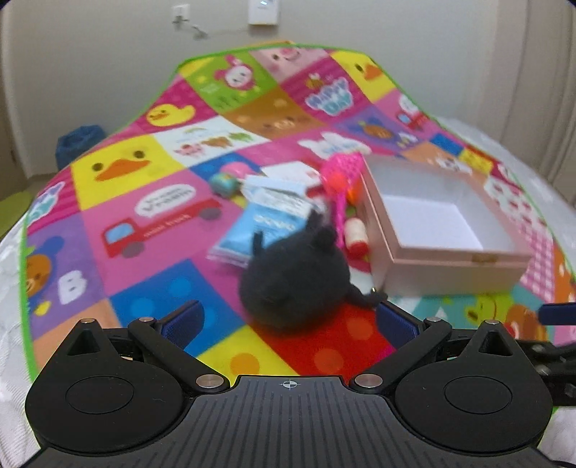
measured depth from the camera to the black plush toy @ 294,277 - 18.8 cm.
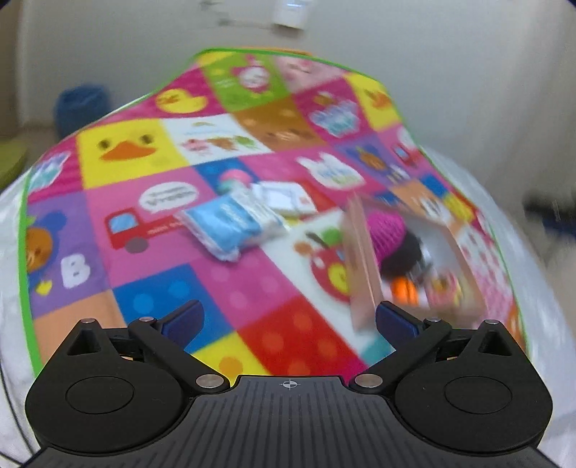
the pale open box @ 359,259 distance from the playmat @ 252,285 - 13.3 cm.
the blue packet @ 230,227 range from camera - 30.4 cm.
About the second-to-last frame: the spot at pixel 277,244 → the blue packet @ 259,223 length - 6.2 cm.
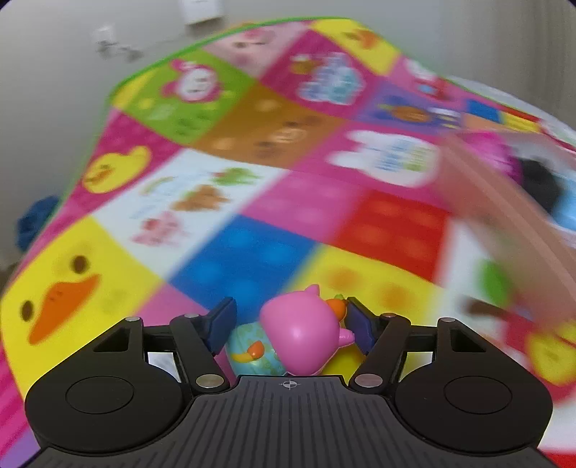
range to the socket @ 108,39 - 64.6 cm.
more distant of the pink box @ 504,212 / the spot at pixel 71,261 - The spot at pixel 71,261.
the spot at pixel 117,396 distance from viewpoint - 4.6 cm.
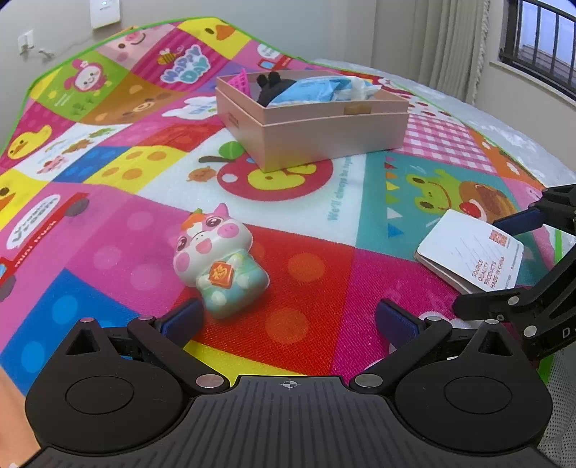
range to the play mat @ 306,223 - 20.3 cm.
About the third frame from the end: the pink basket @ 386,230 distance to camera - 36.0 cm.
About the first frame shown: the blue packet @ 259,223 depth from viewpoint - 26.1 cm.
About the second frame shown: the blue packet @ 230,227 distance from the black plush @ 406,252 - 23.7 cm.
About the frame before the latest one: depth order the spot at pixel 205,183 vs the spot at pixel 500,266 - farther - The spot at pixel 205,183.
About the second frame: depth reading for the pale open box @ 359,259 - 32.3 cm.
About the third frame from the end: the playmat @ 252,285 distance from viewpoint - 30.5 cm.
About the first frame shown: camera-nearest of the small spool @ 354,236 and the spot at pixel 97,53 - The small spool @ 354,236.
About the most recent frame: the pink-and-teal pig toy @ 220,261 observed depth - 13.8 cm.
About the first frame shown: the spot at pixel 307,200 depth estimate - 31.0 cm.
